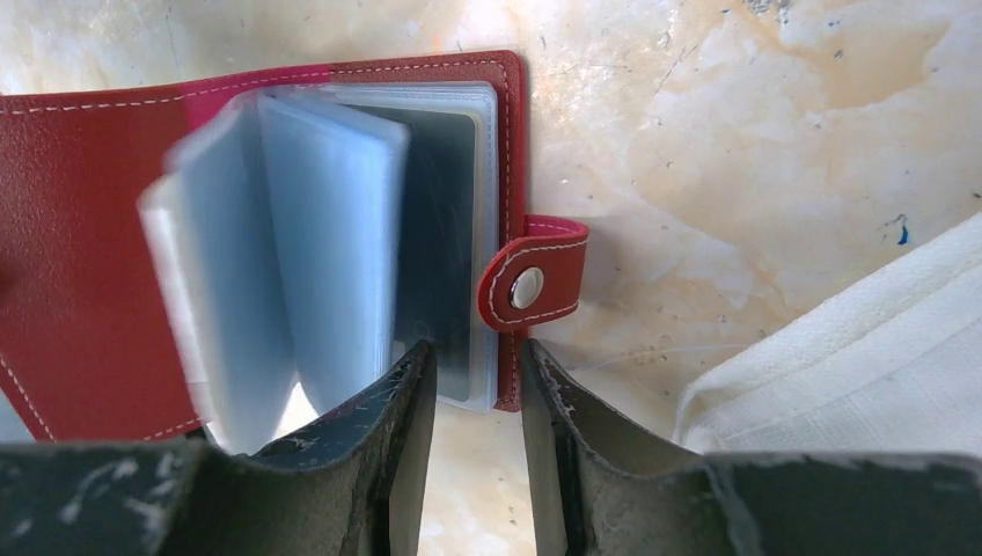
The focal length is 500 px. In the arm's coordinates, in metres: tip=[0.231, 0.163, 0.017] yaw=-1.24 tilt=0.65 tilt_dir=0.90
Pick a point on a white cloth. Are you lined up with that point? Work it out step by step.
White cloth: at (860, 381)
Where the gripper would land if it went straight down: (477, 350)
Gap right in the picture ~ 0.092 m
Gap up in the picture ~ 0.014 m, after correcting for the viewing angle (in raw pixels, the point is below the landing spot)
Picture right, in the arm's axes = (cos(yaw), sin(yaw)) = (cos(-1.24), sin(-1.24)) = (0.325, -0.946)
Picture up, in the arm's axes = (-sin(yaw), cos(yaw)) = (0.946, 0.325)
Move = gap right * picture right + gap up * picture up = 0.092 * (0.325, -0.946) + 0.014 * (0.946, 0.325) = (0.043, -0.082) m
Goal = tip + move = (0.231, 0.163) + (0.043, -0.082) = (0.274, 0.081) m
Distance to move = sqrt(0.043**2 + (-0.082)**2) = 0.093 m
Lined up (within 0.02 m)? 0.093 >= 0.02, so no
